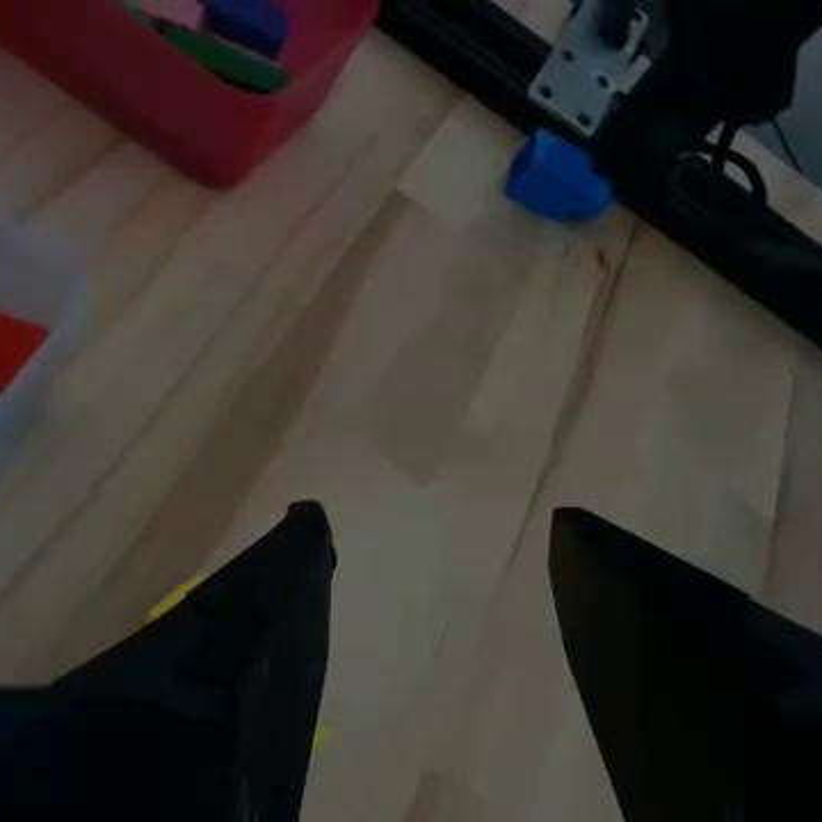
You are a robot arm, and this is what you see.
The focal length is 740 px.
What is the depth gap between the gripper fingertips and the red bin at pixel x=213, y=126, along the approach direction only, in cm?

25.3 centimeters

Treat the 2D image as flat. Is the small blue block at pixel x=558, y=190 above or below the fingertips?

above

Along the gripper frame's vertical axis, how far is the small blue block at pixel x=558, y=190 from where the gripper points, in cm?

up: 3.3 centimeters

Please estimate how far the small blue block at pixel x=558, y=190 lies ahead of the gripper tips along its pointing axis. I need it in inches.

14.0 inches

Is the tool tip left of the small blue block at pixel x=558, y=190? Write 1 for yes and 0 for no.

1

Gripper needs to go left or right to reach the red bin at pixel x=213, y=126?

left

